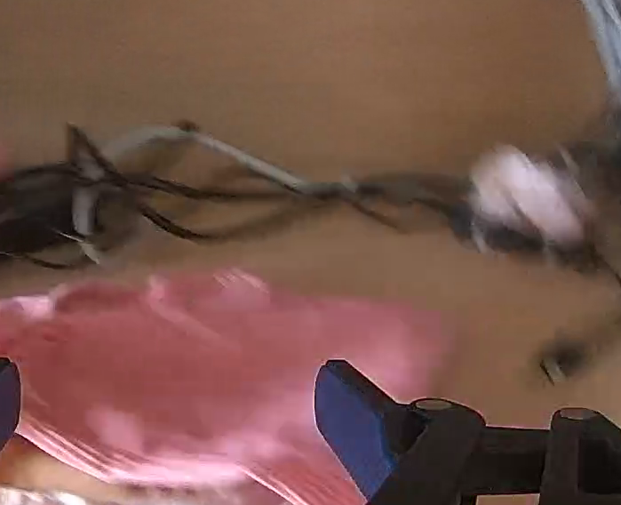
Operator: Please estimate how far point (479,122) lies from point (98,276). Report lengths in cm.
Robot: 27.9
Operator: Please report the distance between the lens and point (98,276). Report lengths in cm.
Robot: 42.2
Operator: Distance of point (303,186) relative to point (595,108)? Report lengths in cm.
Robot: 21.3
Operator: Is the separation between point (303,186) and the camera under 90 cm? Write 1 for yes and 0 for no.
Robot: 1
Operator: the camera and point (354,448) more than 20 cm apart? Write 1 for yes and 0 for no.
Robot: 0
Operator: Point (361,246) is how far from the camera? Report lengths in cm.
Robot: 41.5
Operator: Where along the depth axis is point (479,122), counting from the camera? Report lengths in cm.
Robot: 42.8
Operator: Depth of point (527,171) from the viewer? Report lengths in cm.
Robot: 37.7
